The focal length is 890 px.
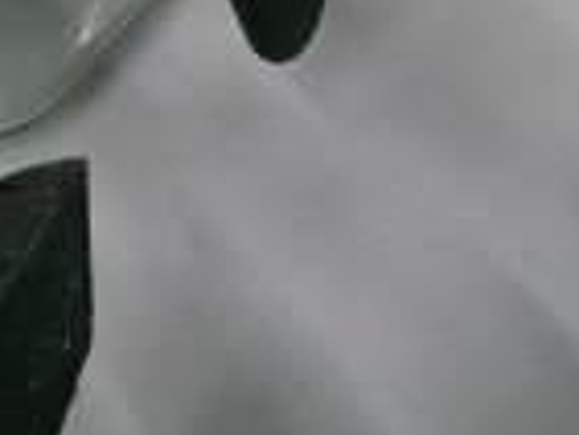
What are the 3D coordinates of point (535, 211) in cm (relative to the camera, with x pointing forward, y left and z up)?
(12.7, -3.5, 0.1)

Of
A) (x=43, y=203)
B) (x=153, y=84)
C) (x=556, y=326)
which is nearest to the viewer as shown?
(x=43, y=203)

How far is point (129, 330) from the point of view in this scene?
12.5 cm

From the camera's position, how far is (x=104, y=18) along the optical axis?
0.494 feet

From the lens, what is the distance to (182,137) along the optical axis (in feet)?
0.46

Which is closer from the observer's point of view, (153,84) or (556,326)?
(556,326)

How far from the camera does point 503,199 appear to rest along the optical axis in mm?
129

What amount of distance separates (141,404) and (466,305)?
1.79 inches

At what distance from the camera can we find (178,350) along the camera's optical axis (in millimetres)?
123

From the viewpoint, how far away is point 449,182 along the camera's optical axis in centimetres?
13.1

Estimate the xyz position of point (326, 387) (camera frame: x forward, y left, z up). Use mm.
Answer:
(119, -5, -22)

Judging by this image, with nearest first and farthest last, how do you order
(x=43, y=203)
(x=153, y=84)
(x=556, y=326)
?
(x=43, y=203) < (x=556, y=326) < (x=153, y=84)

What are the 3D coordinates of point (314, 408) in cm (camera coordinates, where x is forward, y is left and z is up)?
(11.8, -0.3, -2.5)

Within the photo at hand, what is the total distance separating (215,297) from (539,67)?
0.201ft

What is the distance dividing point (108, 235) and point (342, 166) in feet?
0.12

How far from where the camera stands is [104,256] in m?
0.13

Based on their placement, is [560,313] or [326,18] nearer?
[560,313]

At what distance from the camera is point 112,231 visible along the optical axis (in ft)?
0.43

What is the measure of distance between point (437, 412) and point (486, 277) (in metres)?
0.02

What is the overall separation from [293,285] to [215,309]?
0.01 m

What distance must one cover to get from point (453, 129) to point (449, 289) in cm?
2.6

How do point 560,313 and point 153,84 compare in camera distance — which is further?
point 153,84

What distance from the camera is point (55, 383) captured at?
0.261 feet
